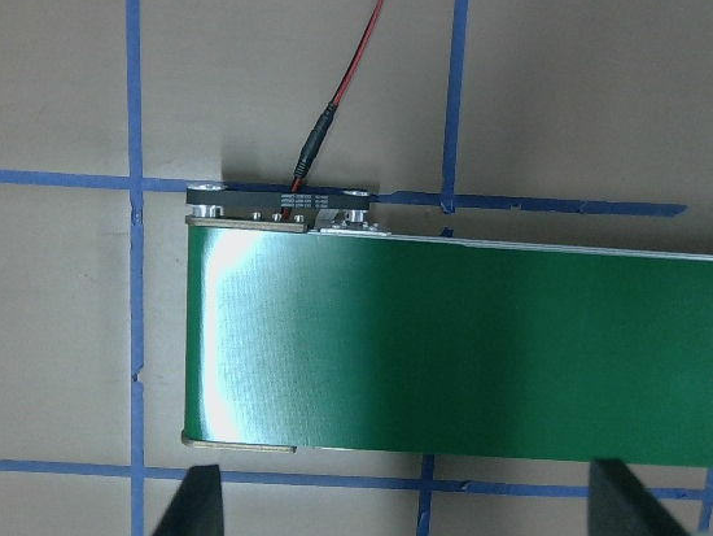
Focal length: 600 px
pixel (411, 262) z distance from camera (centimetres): 40.1
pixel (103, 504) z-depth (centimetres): 50.6
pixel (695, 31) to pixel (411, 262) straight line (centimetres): 27.7
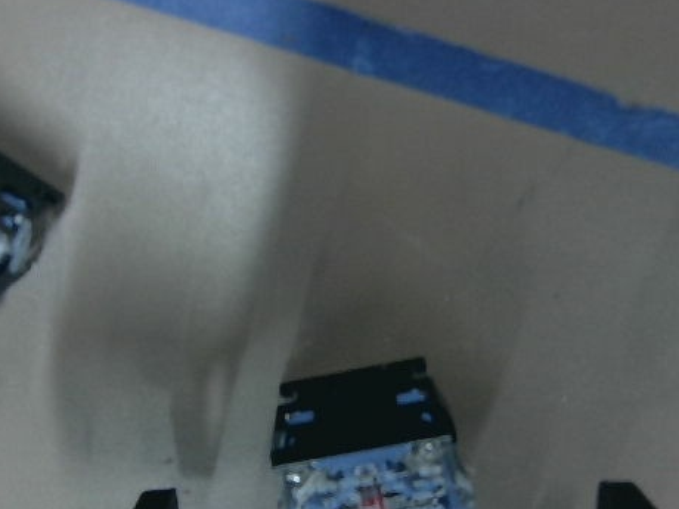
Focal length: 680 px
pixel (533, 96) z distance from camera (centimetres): 13.0
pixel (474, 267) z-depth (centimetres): 14.2
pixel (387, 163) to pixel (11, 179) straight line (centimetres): 6.9
